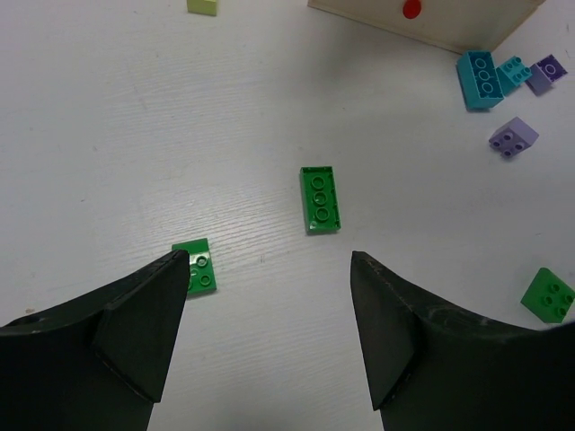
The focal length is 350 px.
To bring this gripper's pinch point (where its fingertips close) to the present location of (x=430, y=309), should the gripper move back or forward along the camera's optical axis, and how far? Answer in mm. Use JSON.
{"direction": "back", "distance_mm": 66}

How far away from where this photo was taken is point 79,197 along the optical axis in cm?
32.0

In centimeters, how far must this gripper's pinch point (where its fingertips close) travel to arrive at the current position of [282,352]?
19.1

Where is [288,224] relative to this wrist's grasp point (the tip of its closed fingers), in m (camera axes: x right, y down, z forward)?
(0.013, -0.012, 0.193)

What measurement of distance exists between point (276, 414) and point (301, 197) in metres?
0.197

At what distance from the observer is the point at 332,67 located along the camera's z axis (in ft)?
1.304

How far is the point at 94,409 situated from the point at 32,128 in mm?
342

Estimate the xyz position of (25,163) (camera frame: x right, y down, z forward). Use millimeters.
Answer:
(-235, -51, 321)

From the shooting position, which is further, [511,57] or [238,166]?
[511,57]

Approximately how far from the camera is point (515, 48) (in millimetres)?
447

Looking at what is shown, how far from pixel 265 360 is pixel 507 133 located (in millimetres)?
344

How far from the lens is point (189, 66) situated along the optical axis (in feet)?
1.218

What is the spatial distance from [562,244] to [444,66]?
0.795 feet

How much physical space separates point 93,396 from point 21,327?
2.2 cm

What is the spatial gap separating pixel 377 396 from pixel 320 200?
25.1 centimetres

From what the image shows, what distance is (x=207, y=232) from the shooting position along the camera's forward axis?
32.9 centimetres

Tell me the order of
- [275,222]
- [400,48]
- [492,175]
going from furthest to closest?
[400,48] → [492,175] → [275,222]

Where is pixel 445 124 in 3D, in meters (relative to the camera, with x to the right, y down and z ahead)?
(0.187, -0.108, 0.400)

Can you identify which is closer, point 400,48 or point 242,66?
point 242,66

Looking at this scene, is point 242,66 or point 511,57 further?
point 511,57

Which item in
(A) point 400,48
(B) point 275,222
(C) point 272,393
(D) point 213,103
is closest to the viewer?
(C) point 272,393

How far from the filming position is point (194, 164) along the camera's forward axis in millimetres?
344

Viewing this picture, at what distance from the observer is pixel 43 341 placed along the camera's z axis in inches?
2.40

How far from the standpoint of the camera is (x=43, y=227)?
1.014 ft

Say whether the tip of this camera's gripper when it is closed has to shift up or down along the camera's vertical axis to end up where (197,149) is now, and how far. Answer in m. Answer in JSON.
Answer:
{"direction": "up", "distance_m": 0.085}

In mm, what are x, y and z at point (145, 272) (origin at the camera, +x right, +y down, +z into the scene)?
(-44, 18, 116)

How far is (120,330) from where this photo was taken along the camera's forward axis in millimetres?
89
